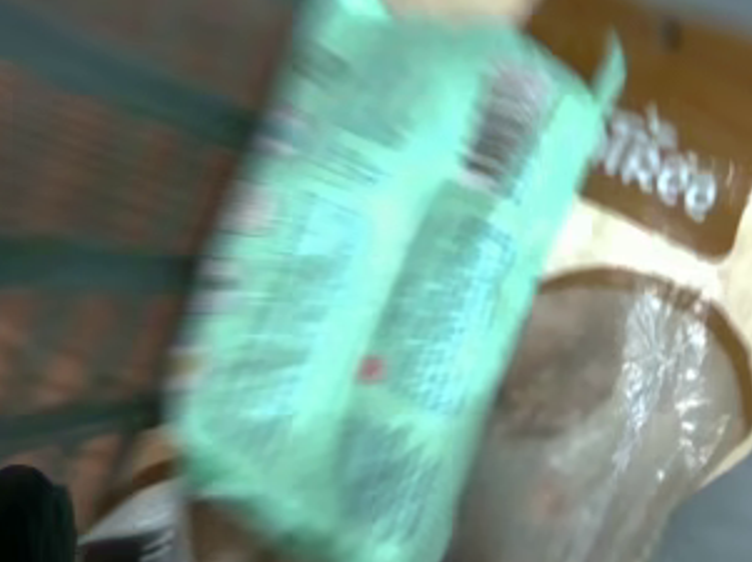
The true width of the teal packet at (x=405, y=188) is 7 cm.
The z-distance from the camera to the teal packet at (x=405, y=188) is 18 cm.
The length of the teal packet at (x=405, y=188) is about 12 cm.
